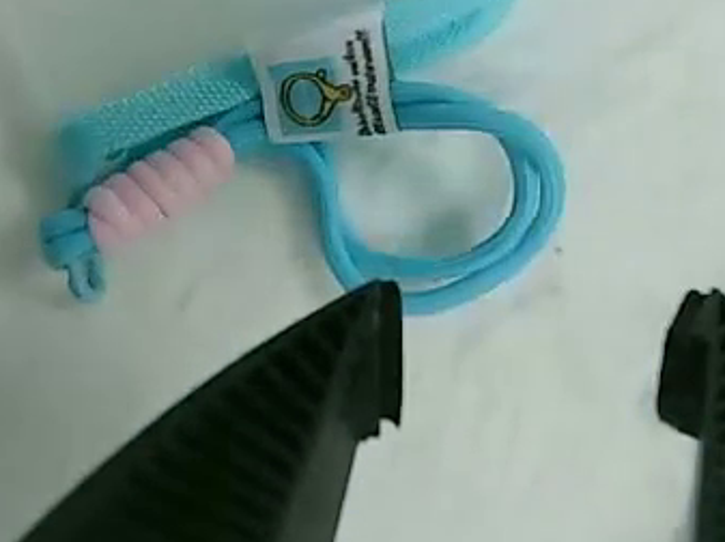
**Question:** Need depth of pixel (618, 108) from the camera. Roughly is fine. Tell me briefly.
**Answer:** 24 cm, roughly.

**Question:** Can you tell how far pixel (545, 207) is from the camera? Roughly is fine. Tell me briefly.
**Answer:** Its depth is about 22 cm.

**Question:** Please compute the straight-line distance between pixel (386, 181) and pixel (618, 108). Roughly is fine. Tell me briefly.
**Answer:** My estimate is 6 cm.

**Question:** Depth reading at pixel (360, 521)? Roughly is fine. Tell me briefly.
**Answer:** That's 22 cm.

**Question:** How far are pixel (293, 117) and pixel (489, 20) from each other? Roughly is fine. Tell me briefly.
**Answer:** My estimate is 7 cm.

